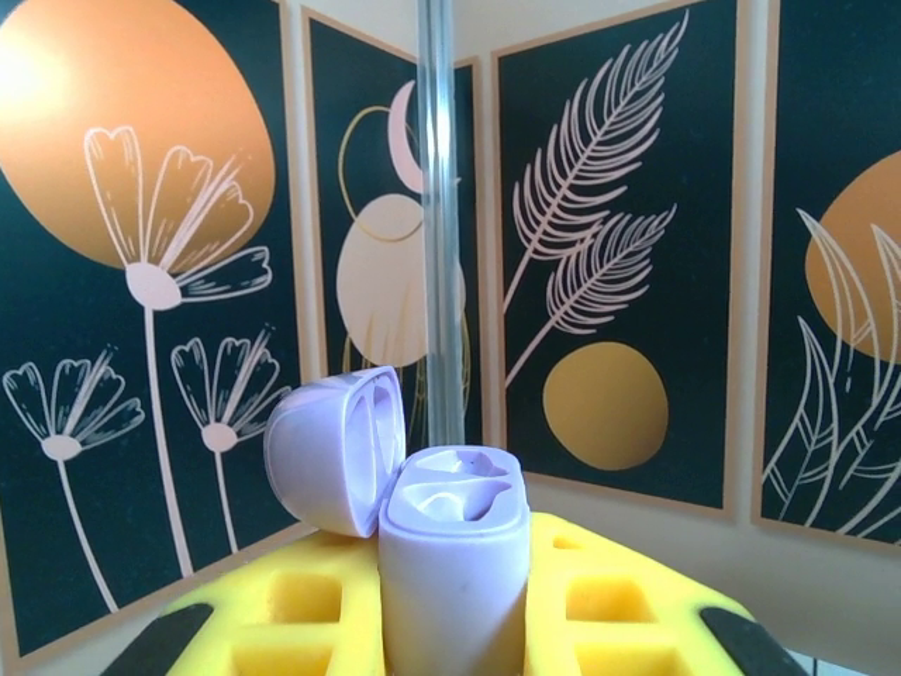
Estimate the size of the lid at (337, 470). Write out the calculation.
Physical span ≈ 2.3 cm
Edges: (327, 378), (345, 534)
Span in the image = √((345 − 327)² + (534 − 378)²) = 157 px
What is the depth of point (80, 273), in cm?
47.6
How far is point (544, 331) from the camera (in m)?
0.807
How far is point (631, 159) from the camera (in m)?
0.706
